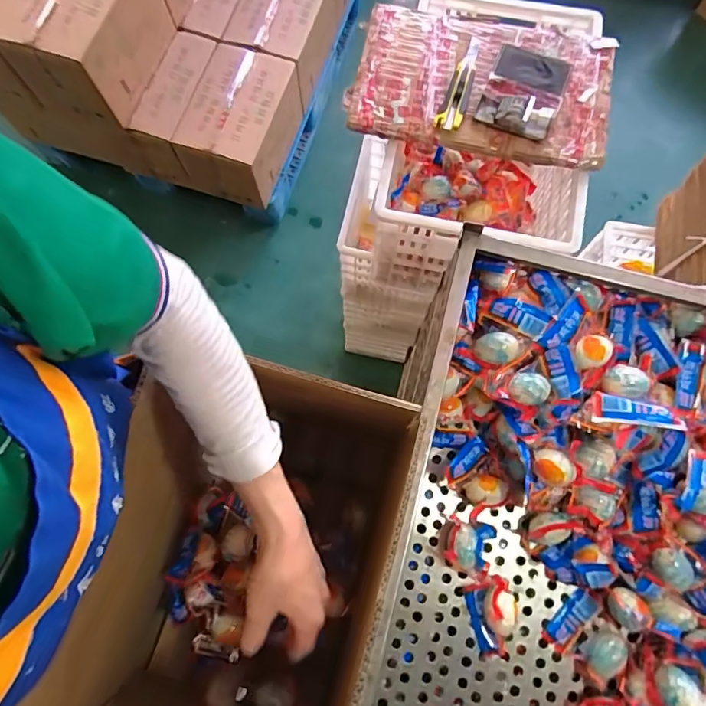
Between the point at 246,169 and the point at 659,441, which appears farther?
the point at 246,169

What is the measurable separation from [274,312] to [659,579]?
1356mm

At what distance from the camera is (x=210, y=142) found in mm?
1448

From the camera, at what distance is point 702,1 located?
1.90 metres

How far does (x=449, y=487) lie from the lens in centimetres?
66.3

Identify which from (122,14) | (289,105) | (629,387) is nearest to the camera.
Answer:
(629,387)

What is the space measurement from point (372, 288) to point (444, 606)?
0.74 m

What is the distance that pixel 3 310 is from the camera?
261 millimetres

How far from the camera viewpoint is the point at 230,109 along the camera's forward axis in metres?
1.50

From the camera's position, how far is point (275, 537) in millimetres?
406

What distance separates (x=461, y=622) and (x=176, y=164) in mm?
1512

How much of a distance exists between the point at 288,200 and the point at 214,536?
1.36 metres

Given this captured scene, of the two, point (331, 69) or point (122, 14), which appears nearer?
point (122, 14)

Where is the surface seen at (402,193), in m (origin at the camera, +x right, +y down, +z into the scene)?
(0.091, -0.293, 0.903)

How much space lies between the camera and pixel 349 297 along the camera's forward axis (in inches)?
49.88

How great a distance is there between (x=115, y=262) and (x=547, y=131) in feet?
2.25

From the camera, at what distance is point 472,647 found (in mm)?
612

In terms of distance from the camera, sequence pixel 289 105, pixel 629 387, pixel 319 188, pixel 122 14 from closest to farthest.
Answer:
pixel 629 387 < pixel 122 14 < pixel 289 105 < pixel 319 188

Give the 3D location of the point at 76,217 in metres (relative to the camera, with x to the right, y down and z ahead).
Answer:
(-0.167, -0.082, 0.297)

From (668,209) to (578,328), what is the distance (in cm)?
61.1

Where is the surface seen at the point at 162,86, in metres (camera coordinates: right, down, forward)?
(-0.576, -0.806, 1.490)

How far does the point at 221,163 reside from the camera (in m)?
1.49

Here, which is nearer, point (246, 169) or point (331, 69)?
point (246, 169)
